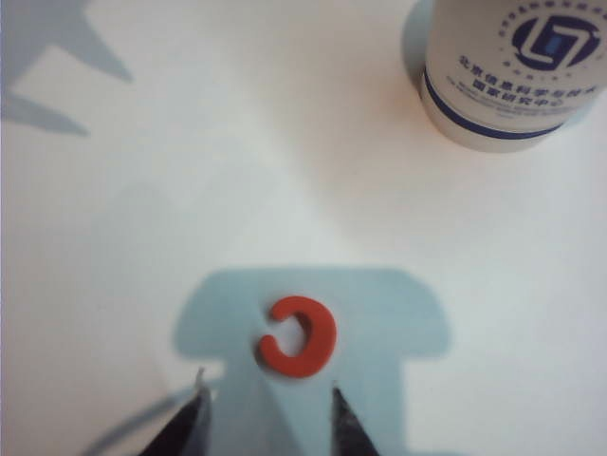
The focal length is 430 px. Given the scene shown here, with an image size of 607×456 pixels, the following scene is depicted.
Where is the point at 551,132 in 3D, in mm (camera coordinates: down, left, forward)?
(-31, -81, 144)

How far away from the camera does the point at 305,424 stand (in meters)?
0.12

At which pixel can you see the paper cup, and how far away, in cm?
[508, 75], 11.5 cm

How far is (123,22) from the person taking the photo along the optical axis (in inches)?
7.11

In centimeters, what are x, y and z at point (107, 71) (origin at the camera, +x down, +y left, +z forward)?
(-6.1, 8.0, 17.2)

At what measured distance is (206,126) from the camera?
0.16 metres

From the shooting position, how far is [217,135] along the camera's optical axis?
160 millimetres

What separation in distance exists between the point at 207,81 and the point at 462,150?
0.329 ft

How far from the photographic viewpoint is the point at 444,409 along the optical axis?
0.413ft

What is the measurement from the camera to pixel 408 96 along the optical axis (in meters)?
0.16

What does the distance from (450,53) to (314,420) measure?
11.3 cm

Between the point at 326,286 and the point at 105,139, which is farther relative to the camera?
the point at 105,139

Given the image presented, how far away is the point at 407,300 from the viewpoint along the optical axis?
0.14 m

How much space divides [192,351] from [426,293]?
7.6 centimetres

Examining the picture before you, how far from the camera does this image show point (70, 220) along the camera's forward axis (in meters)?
0.15

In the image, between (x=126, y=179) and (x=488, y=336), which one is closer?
(x=488, y=336)
